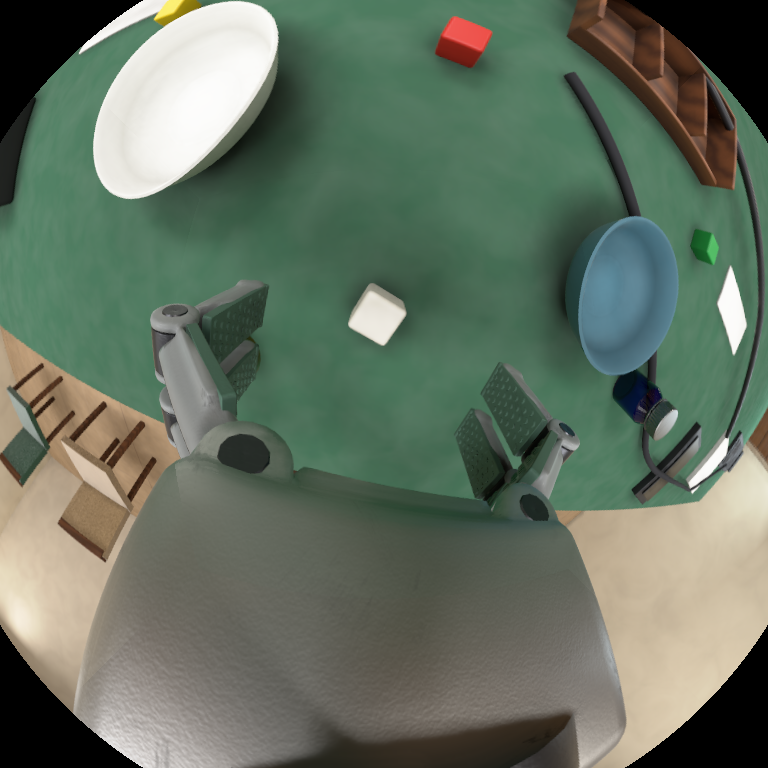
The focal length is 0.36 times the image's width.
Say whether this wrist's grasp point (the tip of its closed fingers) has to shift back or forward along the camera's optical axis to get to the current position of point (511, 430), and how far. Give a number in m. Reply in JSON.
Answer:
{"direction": "back", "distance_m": 0.024}

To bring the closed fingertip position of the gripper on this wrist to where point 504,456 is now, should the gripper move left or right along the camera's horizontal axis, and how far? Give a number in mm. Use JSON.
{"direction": "right", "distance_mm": 60}

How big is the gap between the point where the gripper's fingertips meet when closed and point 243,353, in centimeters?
6.1

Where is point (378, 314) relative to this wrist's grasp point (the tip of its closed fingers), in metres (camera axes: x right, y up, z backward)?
(0.001, 0.035, -0.033)

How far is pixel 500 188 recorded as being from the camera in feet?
0.458

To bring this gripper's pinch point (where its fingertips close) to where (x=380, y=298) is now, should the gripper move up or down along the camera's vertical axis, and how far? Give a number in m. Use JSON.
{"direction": "up", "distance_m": 0.044}

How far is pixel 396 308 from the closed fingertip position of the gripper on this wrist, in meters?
0.051

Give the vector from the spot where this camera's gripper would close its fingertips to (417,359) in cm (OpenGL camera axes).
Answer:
(3.1, 1.2, -8.1)

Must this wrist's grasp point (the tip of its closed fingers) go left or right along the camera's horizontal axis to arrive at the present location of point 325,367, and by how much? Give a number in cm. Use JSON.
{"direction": "left", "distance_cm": 4.2}

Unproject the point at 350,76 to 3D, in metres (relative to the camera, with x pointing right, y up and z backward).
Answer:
(-0.022, 0.201, -0.095)

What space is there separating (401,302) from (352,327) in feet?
0.124

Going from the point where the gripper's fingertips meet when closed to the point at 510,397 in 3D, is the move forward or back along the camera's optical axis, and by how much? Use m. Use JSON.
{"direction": "back", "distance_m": 0.018}

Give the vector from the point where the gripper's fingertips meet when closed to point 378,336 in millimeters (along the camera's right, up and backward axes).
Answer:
(1, 23, -41)

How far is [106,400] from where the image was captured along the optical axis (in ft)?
3.747

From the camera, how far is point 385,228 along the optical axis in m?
0.158

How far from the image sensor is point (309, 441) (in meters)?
0.256

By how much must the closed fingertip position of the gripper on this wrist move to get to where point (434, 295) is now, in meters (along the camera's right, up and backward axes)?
(0.040, 0.055, -0.054)

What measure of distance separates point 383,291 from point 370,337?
0.032m

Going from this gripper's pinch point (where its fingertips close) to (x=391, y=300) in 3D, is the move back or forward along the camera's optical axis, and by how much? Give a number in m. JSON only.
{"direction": "forward", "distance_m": 0.034}

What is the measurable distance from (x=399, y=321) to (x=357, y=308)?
2.7 cm
